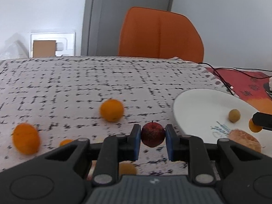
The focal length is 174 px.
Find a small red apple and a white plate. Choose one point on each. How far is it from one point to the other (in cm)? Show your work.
Small red apple: pixel (153, 134), depth ≈ 13.0 cm
White plate: pixel (193, 104), depth ≈ 32.1 cm
Gap across the image ≈ 7.5 cm
Depth gap = 32.1 - 13.0 = 19.1 cm
Distance = sqrt(gap across the image^2 + depth gap^2) = sqrt(7.5^2 + 19.1^2) = 20.5 cm
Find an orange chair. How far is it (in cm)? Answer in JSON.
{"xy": [160, 34], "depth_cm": 84.2}
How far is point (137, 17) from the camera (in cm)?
73.4
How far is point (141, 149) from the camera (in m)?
0.231
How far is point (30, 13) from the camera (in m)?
1.194
